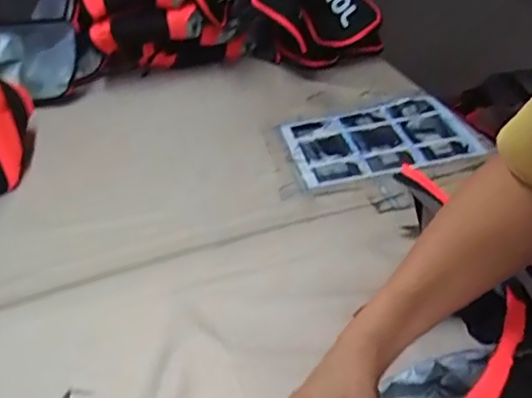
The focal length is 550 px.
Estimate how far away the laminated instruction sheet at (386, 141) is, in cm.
95.5
